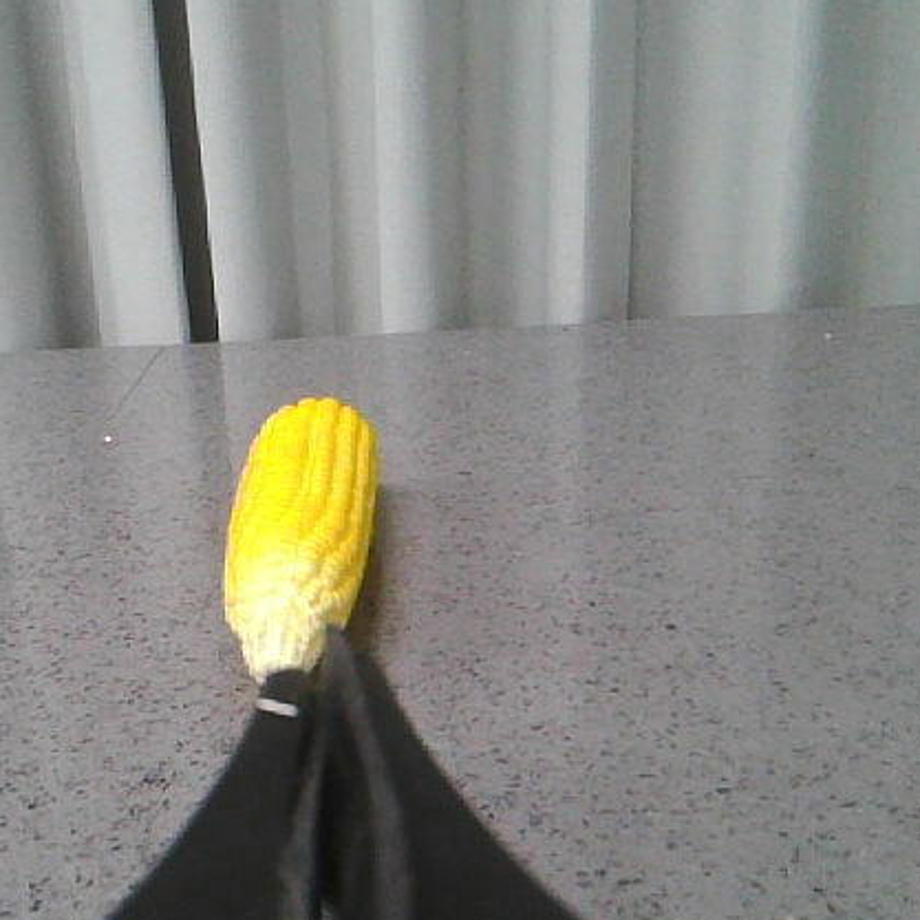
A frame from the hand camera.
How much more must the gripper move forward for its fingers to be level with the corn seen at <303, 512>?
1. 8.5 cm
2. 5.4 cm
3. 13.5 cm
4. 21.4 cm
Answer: 4
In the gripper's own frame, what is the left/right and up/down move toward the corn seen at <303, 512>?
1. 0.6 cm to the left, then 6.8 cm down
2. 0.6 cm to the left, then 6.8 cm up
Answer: 1
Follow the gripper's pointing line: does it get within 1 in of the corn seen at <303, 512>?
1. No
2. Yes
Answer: 1
